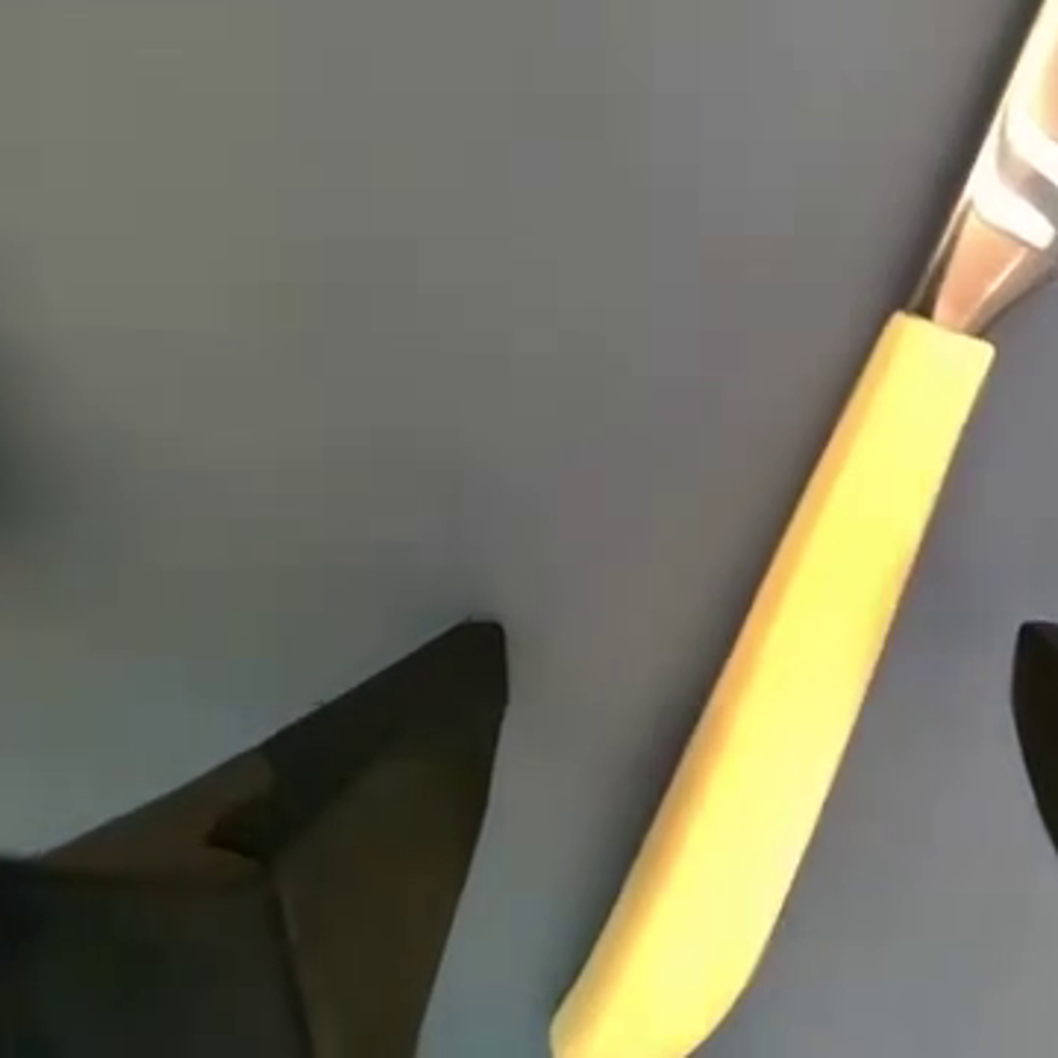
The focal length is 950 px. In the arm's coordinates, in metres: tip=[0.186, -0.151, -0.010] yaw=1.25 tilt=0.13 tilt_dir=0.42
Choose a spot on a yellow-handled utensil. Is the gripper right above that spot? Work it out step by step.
Yellow-handled utensil: at (797, 653)
Going straight down, the gripper lands at: (749, 690)
Gap right in the image ≈ 0.003 m
Gap up in the image ≈ 0.011 m
Image right, in the arm's axes = (cos(yaw), sin(yaw)) = (cos(1.25), sin(1.25)) = (0.315, 0.949)
Image up, in the arm's axes = (-sin(yaw), cos(yaw)) = (-0.949, 0.315)
Move = gap right · image right + gap up · image up = 0.003 · (0.315, 0.949) + 0.011 · (-0.949, 0.315) = (-0.009, 0.006) m
New position = tip + move = (0.186, -0.151) + (-0.009, 0.006) = (0.177, -0.145) m
Distance to move = √((-0.009)² + 0.006²) = 0.011 m
Lined up (within 0.02 m)? 0.011 < 0.02, so yes
